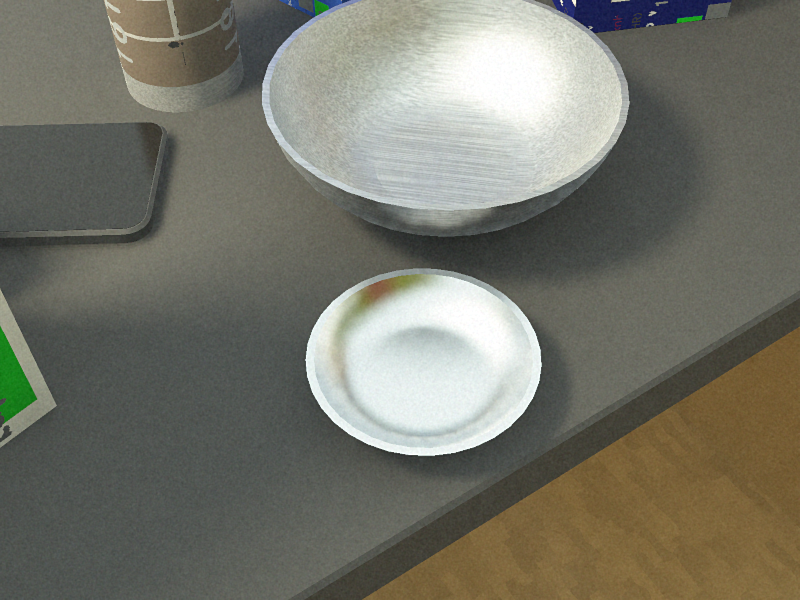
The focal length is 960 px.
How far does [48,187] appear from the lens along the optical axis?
1.384ft

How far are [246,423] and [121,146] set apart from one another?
0.162 meters

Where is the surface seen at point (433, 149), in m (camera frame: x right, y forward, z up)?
(0.015, 0.443, 0.069)

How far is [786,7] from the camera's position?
1.721 ft

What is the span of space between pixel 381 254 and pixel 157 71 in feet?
0.476

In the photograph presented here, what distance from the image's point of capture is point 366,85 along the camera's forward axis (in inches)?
17.95

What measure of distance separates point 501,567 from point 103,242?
71.6cm

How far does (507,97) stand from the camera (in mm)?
456

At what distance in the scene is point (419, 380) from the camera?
35.7 cm

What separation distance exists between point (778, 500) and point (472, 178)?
2.554 feet

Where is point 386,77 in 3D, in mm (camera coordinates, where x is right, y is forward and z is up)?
(-6, 460, 106)

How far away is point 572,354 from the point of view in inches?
14.55

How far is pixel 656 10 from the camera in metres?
0.506

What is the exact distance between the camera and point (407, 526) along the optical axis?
1.058ft

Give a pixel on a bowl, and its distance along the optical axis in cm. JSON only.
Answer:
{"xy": [445, 110], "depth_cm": 46.0}

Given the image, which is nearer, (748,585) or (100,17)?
(100,17)

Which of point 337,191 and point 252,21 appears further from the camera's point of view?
point 252,21
